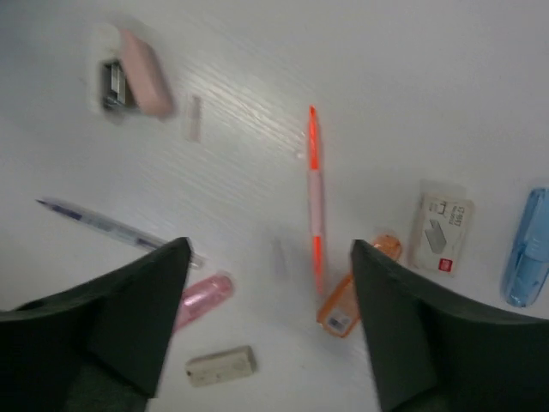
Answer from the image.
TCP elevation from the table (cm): 10.6
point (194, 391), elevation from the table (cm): 0.0
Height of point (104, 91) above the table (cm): 2.1
